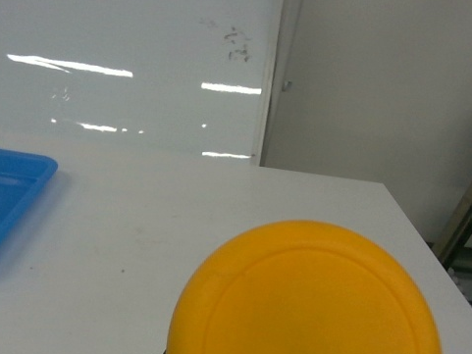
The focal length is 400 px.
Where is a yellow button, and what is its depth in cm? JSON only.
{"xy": [303, 343], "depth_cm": 6.5}
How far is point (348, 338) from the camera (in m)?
0.064
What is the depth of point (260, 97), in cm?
75.9
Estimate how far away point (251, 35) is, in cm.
73.4
